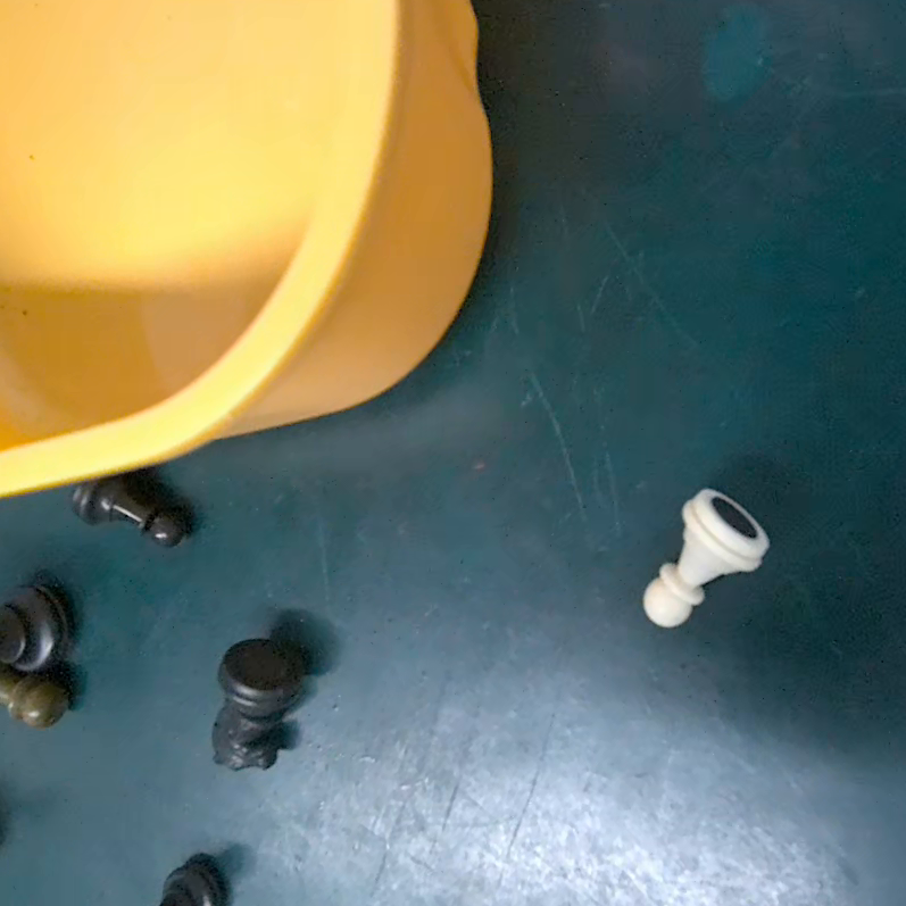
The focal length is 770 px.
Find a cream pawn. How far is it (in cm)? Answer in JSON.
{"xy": [700, 550], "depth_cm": 13.7}
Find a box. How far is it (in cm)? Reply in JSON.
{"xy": [405, 249], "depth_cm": 10.8}
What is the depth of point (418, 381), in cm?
16.4
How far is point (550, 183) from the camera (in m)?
0.151
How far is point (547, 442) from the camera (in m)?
0.156
